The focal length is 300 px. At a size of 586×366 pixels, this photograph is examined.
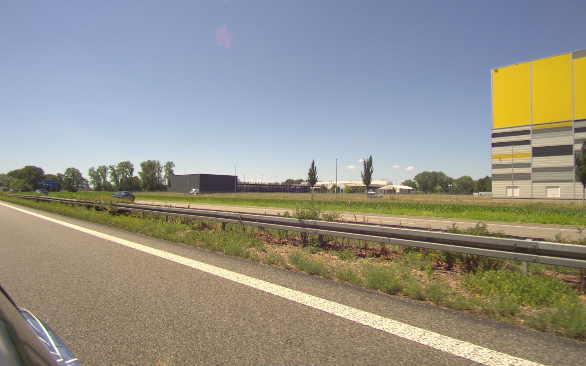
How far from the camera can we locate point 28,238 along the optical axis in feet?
29.6

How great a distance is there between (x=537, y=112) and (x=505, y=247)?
74702 millimetres

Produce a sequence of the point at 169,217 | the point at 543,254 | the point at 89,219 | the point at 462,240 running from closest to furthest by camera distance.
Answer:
the point at 543,254, the point at 462,240, the point at 169,217, the point at 89,219

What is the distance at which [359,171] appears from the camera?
2607 inches

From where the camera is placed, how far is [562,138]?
58.3 m

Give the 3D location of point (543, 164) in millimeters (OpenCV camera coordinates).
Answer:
(50356, -3329, 60154)

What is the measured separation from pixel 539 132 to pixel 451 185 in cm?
2208

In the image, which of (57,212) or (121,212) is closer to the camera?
(121,212)

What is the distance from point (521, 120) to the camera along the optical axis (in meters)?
62.8

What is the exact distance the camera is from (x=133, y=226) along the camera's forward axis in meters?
11.7

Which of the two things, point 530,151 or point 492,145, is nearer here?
point 530,151

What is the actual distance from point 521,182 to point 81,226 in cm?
7536

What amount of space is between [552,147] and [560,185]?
727cm

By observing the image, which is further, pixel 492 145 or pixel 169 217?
pixel 492 145

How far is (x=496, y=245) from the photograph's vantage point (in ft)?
15.4

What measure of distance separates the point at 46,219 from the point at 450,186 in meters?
60.2

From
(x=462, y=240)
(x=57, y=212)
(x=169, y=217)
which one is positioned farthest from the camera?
(x=57, y=212)

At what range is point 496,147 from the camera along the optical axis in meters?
65.5

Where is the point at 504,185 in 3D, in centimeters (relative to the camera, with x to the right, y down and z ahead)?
(4564, 78, 6428)

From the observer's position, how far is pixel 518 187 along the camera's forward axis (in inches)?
2471

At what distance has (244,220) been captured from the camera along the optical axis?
875 centimetres

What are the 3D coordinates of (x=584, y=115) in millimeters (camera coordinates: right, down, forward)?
(54918, -12061, 56526)

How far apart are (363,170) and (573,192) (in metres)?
38.4
